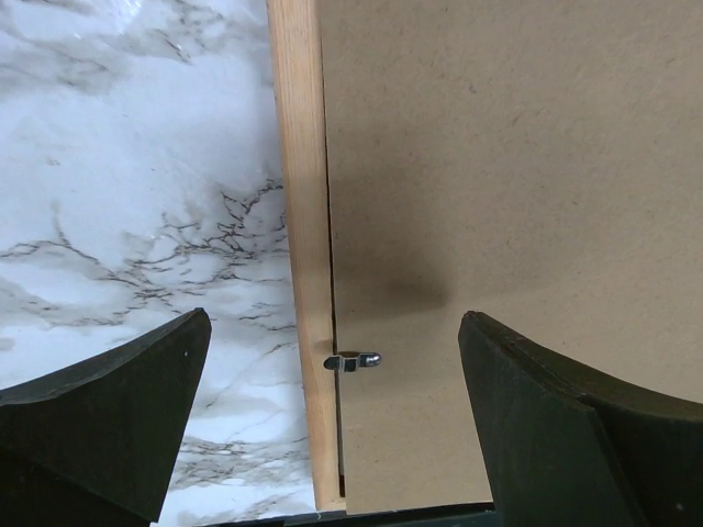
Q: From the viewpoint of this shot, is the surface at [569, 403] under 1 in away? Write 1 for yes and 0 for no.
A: 0
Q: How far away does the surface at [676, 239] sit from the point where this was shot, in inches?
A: 6.2 in
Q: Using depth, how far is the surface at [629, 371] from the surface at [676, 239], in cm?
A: 6.5 cm
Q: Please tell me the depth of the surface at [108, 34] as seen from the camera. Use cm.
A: 13.0 cm
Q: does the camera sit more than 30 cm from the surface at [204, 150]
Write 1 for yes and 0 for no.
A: 0
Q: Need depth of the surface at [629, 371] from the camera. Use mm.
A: 190 mm
